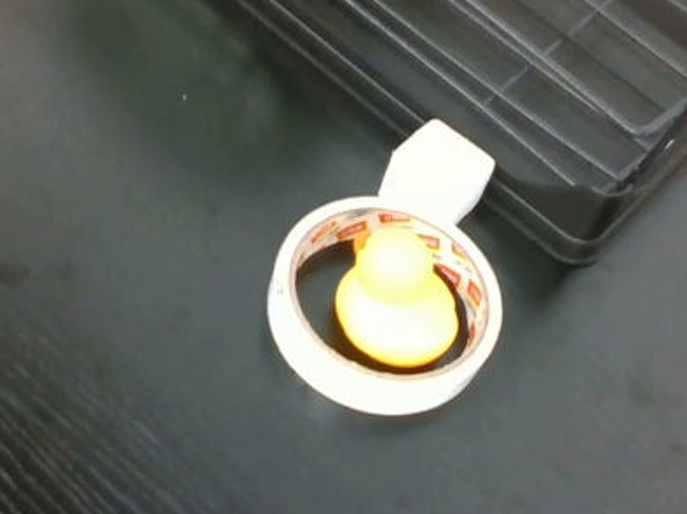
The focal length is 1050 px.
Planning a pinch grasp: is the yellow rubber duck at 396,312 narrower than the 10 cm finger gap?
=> Yes.
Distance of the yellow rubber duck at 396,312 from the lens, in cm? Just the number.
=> 41.0
